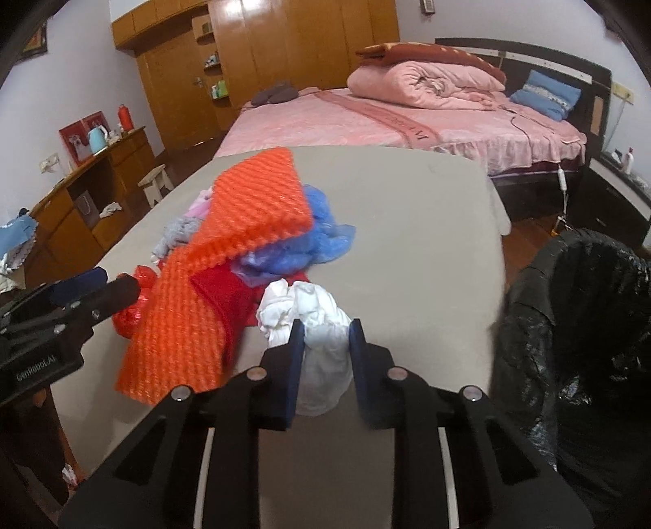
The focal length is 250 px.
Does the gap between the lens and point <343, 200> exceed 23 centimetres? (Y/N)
Y
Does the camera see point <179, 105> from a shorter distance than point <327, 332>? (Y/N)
N
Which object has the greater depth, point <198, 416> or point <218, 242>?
point <218, 242>
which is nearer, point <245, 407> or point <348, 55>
point <245, 407>
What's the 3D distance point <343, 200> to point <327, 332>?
20.1 centimetres
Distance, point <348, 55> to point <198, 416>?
346.2 centimetres
